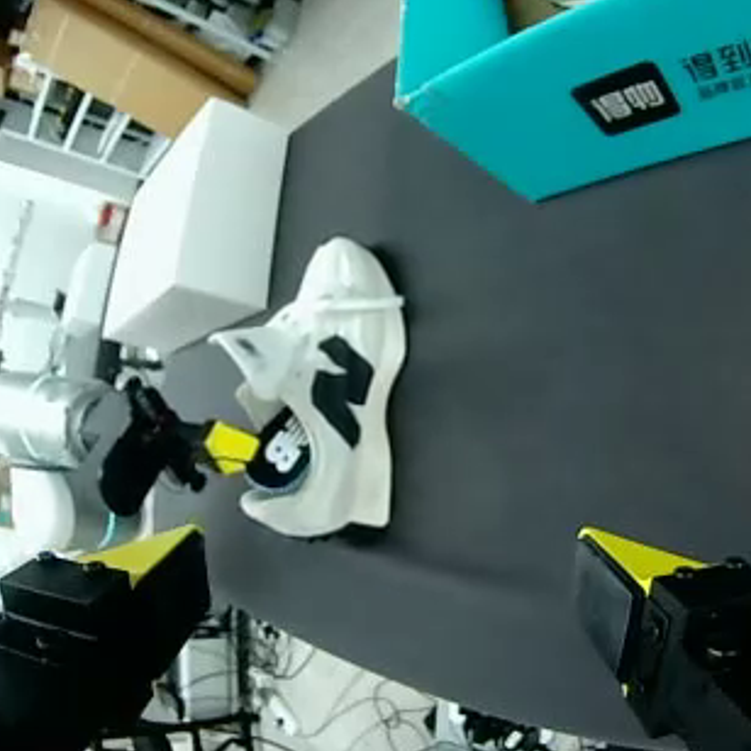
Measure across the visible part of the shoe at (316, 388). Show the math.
Real span ≈ 14.2 cm
Edge pixels: (241, 402), (395, 375)
Span in the image = √((395 − 241)² + (402 − 375)²) = 156 px
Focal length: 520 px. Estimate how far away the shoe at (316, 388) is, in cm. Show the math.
Distance from the camera = focal length × real span / span in the image = 520 × 14.2 / 156 = 47.3 cm
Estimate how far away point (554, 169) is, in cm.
35.1
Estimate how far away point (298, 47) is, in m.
2.77
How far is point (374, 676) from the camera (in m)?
1.38
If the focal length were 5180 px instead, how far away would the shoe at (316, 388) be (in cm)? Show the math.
Distance from the camera = focal length × real span / span in the image = 5180 × 14.2 / 156 = 471.5 cm
